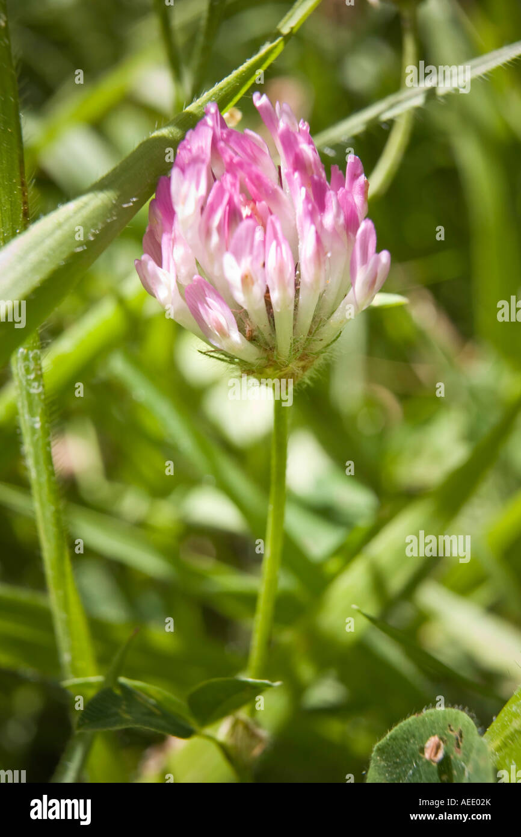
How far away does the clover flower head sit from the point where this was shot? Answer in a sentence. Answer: It's 0.099 meters away.
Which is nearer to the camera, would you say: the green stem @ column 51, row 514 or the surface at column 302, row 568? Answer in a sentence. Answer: The green stem @ column 51, row 514 is the nearer one.
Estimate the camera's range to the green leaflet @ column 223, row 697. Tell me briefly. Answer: Close to 0.112 meters.
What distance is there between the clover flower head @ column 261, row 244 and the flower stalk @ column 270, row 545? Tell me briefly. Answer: ~0.032 meters
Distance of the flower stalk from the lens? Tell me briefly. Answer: Roughly 0.114 meters from the viewpoint.
